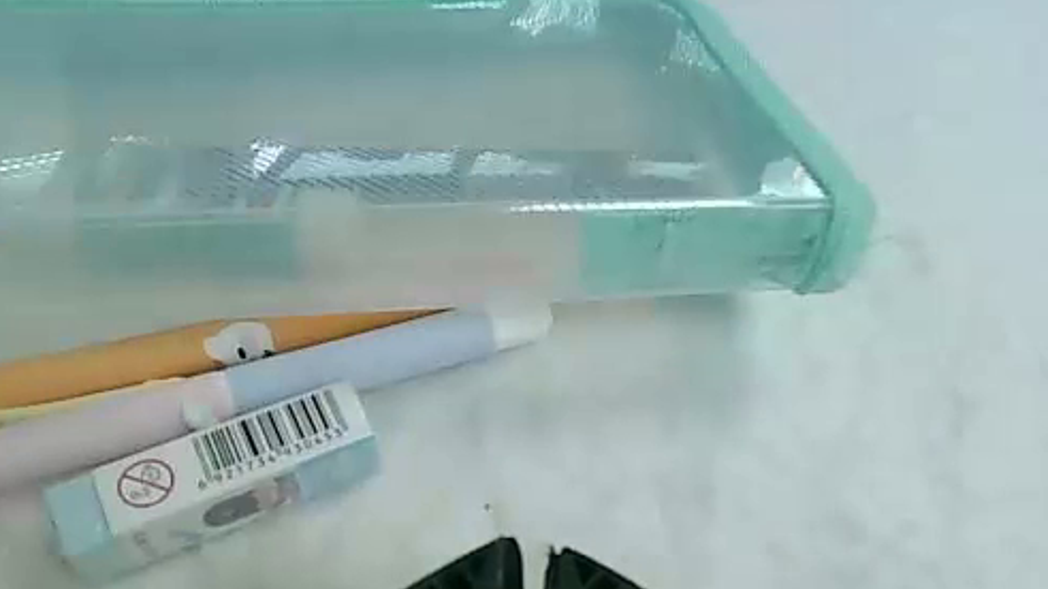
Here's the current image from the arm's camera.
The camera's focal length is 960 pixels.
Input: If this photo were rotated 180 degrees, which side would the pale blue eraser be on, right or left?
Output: right
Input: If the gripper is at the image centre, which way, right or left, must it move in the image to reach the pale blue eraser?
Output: left
